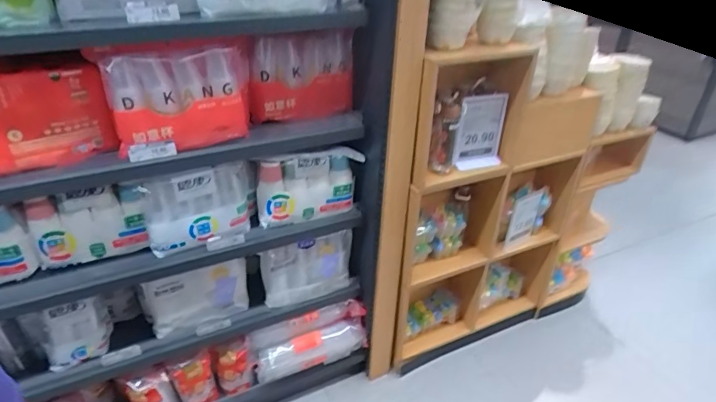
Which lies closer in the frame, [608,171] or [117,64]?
[117,64]

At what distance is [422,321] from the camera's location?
183.4 cm

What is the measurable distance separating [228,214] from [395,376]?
36.99 inches

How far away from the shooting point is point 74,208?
116.9cm

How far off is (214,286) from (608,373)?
1.535 m

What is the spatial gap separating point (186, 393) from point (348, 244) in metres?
0.681

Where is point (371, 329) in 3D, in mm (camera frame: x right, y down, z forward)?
(48, 461, 1664)

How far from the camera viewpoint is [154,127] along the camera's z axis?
1.083 meters

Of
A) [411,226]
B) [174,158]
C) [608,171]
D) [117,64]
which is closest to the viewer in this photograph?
[117,64]

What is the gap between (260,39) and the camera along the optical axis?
1.181 metres

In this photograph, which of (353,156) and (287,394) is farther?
(287,394)

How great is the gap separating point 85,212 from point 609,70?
1.545 m

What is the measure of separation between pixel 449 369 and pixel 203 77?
1.374m

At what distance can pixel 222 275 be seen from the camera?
4.612 ft

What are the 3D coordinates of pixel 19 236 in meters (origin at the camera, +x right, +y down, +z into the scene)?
(-0.833, 0.087, 1.144)

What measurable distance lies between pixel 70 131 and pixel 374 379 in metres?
1.307

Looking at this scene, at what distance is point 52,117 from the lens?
3.368ft

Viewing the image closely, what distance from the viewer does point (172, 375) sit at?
1.416 m

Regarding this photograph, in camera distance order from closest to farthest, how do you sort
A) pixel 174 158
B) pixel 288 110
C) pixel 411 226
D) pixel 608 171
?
pixel 174 158 → pixel 288 110 → pixel 411 226 → pixel 608 171

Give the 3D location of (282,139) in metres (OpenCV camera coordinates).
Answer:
(-0.212, -0.173, 1.305)

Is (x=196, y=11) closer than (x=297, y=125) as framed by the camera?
Yes

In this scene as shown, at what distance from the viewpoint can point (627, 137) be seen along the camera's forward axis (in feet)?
5.148

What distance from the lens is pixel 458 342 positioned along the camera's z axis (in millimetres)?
1846
